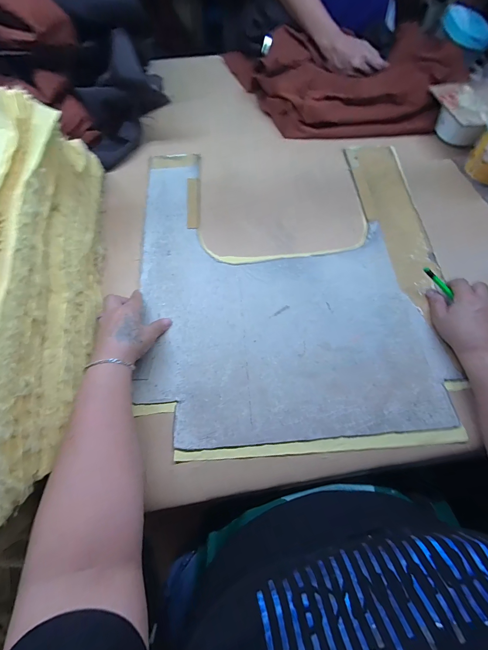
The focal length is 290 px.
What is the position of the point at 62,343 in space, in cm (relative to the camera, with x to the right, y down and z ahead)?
(-20.5, 2.1, 33.3)

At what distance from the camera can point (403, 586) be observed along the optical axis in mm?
185

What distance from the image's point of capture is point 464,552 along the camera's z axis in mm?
192

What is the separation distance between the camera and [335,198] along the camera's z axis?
507mm

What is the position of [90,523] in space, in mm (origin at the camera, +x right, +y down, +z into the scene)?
(-120, 156, 231)

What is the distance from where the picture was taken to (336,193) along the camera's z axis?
0.51 meters

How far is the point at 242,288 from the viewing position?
17.22 inches

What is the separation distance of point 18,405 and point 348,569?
29.6 cm

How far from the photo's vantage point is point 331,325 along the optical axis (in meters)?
0.42

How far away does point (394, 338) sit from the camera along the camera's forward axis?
1.332 ft

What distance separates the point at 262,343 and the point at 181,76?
647mm

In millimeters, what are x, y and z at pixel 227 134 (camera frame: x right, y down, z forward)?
(-33, -380, 588)

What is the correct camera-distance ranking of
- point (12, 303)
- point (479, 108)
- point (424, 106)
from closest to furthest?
point (12, 303)
point (479, 108)
point (424, 106)

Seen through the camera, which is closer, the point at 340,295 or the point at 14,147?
the point at 14,147

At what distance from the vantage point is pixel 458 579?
181mm

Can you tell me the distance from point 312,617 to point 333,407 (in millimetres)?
216

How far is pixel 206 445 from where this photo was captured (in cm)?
34.7

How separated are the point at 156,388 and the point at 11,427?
0.15 m

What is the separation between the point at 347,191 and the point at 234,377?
38.3 centimetres

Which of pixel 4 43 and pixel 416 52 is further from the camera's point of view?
pixel 416 52

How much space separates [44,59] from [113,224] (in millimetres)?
256

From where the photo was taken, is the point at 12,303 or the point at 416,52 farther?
the point at 416,52

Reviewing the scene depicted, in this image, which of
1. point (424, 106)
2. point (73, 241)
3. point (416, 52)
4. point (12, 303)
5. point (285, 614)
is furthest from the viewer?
point (416, 52)
